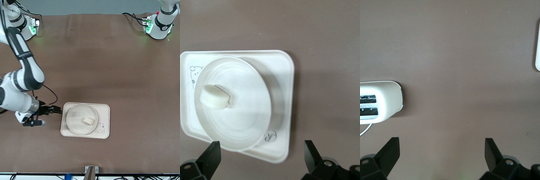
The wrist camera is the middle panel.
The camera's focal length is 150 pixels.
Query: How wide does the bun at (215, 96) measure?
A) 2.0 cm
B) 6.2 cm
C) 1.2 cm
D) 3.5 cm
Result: B)
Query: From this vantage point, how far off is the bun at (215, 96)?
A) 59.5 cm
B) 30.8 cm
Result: B)
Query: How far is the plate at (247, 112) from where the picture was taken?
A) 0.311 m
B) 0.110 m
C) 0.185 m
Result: A)
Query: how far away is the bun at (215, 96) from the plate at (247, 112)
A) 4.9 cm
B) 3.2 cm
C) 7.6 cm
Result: C)
